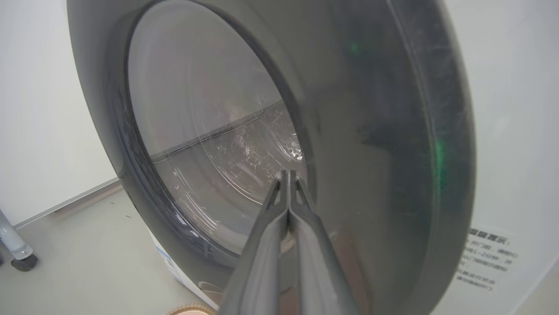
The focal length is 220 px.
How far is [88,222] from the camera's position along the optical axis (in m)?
0.77

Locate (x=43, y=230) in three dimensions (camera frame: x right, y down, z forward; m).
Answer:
(-0.848, 0.267, 0.739)

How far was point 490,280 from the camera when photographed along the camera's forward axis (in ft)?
0.35

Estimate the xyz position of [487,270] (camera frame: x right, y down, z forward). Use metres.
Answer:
(0.111, 0.060, 0.107)

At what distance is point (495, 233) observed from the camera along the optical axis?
9.9 cm

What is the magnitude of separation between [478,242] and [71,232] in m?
1.06

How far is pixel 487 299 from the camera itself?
0.11 meters

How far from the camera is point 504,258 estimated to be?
0.331 feet

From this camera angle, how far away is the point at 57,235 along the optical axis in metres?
0.71

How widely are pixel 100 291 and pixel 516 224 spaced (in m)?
0.80

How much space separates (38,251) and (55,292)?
220 mm

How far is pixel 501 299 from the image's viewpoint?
10.8 centimetres

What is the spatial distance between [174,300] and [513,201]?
0.66m

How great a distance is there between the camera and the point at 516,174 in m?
0.09

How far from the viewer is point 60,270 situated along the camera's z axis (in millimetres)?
594

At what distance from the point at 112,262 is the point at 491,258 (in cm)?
83.9

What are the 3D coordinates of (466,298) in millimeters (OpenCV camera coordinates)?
(111, 83, 119)

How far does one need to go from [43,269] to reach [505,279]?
0.99 meters
